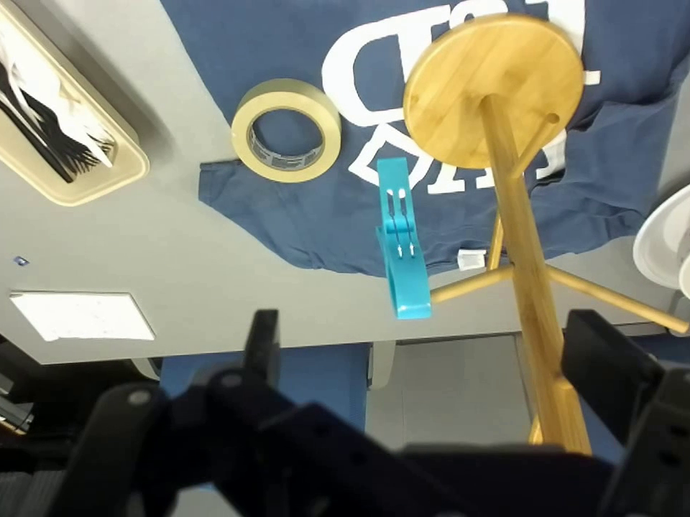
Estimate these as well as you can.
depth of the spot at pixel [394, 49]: 48.5 cm
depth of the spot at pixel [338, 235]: 68.4 cm
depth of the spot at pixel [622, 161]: 54.6 cm
